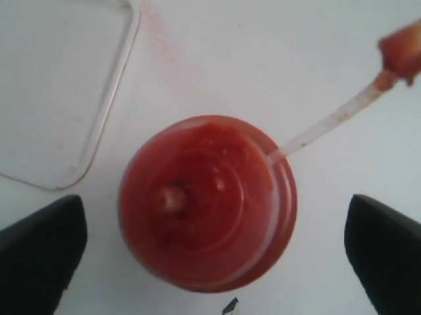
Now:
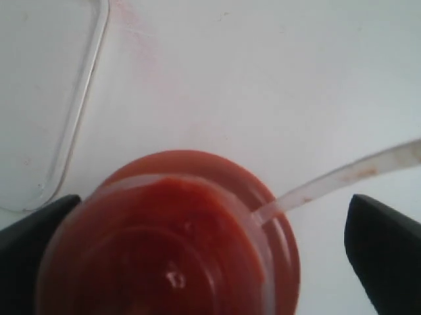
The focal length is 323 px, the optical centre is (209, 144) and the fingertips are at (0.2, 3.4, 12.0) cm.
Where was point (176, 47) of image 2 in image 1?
[196, 51]
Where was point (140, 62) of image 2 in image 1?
[164, 63]
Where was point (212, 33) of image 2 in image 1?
[227, 39]
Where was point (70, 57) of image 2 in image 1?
[104, 57]
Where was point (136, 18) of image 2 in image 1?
[162, 25]
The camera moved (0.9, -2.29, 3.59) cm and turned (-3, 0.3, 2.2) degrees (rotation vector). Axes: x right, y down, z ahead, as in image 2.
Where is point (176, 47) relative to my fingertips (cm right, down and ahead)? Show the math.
Match in image 1: (196, 51)
Lens distortion: small
Corrected for the turn = (196, 51) rotated by (3, -0.3, -2.2) degrees = (190, 33)
Disparity in x = 190 - 176 = 14 px
Pixels from centre = 190 - 209 = -19 px
Depth = (focal length * move right - pixels from centre * move ahead) / disparity = (323 * 0.9 - (-19) * 3.59) / 14 = (290.7 - (-68.21)) / 14 = 358.91 / 14 = 25.6 cm
Right of the camera = (x - centre x) * depth / focal length = (176 - 209) * 25.6 / 323 = -2.6 cm
Down from the camera = (y - centre y) * depth / focal length = (47 - 144) * 25.6 / 323 = -7.7 cm
From the fingertips = (right, down, depth) - fingertips = (-2.6, -7.7, 25.6) - (0.2, 3.4, 12.0) = (-2.8, -11.1, 13.6) cm
Between the fingers? no
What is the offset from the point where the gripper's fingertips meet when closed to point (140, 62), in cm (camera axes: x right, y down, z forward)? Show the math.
Match in image 1: (164, 63)
Lens distortion: small
Corrected for the turn = (164, 63) rotated by (3, -0.3, -2.2) degrees = (158, 47)
Disparity in x = 158 - 140 = 18 px
Pixels from centre = 158 - 209 = -51 px
Depth = (focal length * move right - pixels from centre * move ahead) / disparity = (323 * 0.9 - (-51) * 3.59) / 18 = (290.7 - (-183.09)) / 18 = 473.79 / 18 = 26.3 cm
Right of the camera = (x - centre x) * depth / focal length = (140 - 209) * 26.3 / 323 = -5.6 cm
Down from the camera = (y - centre y) * depth / focal length = (62 - 144) * 26.3 / 323 = -6.7 cm
From the fingertips = (right, down, depth) - fingertips = (-5.6, -6.7, 26.3) - (0.2, 3.4, 12.0) = (-5.8, -10.1, 14.3) cm
Between the fingers? no
